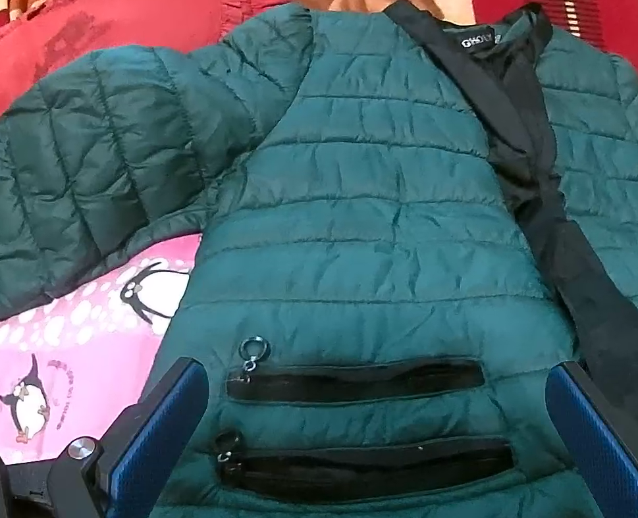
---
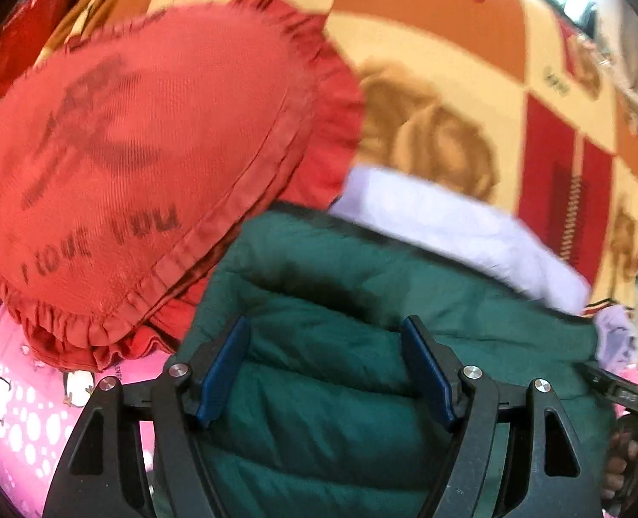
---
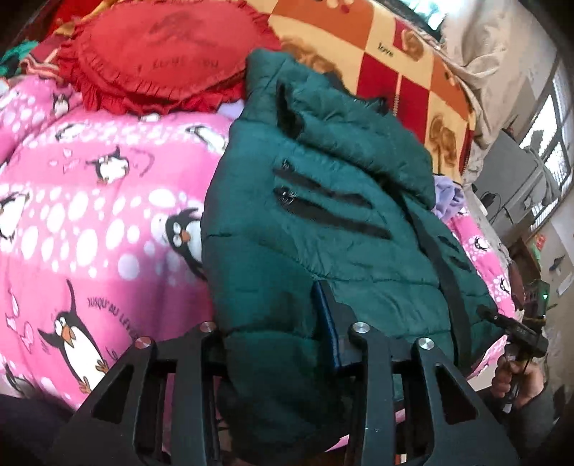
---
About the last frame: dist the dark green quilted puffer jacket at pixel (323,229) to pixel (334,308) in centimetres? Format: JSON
{"result_cm": 7.2}
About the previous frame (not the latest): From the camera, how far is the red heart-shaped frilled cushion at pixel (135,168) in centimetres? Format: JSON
{"result_cm": 12.5}
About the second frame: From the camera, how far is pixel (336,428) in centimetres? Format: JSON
{"result_cm": 8.6}
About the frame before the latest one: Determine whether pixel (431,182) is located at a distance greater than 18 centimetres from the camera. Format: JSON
{"result": true}
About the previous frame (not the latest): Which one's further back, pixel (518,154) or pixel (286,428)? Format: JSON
{"result": "pixel (518,154)"}
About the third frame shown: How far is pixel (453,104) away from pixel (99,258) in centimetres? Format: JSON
{"result_cm": 96.6}
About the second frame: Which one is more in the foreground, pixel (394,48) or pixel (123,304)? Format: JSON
{"result": "pixel (123,304)"}
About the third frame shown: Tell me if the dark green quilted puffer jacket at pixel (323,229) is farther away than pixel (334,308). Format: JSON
{"result": true}
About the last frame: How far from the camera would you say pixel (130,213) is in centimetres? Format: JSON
{"result_cm": 11.7}
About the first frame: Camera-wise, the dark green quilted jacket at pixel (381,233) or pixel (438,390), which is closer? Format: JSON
{"result": "pixel (438,390)"}
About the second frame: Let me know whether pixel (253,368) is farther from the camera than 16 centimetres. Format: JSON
{"result": false}
